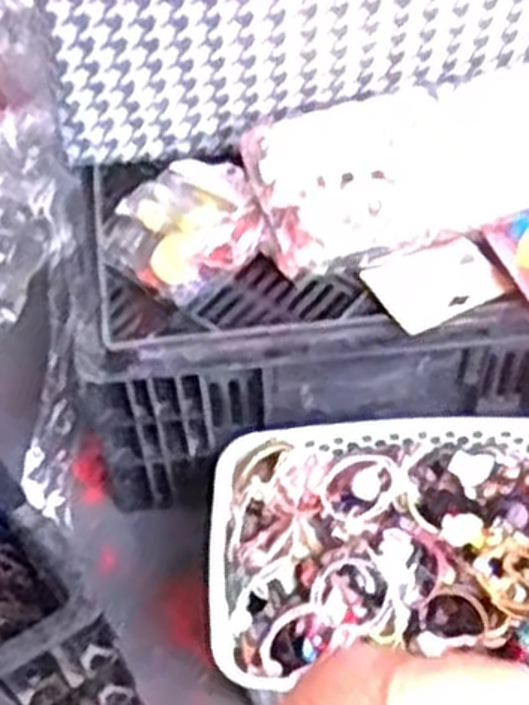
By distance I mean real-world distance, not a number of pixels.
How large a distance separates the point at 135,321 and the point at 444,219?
0.749ft

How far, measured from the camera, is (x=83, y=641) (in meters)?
0.66

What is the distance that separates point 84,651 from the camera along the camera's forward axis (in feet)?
2.17

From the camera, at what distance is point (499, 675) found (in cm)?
28.9

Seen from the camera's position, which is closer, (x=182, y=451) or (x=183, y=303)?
(x=183, y=303)

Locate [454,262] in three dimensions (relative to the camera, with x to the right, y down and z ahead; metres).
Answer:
(0.131, -0.061, 0.820)

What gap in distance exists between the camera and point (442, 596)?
77.2 cm

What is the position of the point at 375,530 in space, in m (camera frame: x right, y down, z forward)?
(0.075, 0.121, 0.797)

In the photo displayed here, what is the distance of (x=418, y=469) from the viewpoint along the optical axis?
32.67 inches

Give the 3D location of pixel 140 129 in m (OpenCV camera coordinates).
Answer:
(-0.086, -0.154, 0.856)

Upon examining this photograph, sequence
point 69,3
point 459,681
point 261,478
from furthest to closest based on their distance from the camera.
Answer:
point 261,478 > point 69,3 > point 459,681

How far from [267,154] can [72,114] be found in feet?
0.47

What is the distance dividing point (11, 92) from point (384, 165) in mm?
430

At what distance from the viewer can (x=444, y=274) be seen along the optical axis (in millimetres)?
815

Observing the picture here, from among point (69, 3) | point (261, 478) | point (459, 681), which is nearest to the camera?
point (459, 681)

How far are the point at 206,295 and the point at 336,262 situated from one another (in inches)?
3.54

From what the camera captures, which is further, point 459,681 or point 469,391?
point 469,391

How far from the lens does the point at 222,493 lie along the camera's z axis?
830 mm

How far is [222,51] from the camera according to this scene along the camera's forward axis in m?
0.78

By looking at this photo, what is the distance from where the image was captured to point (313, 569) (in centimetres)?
78.5

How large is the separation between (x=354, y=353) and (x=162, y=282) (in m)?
0.14

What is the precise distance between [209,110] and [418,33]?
0.498 ft
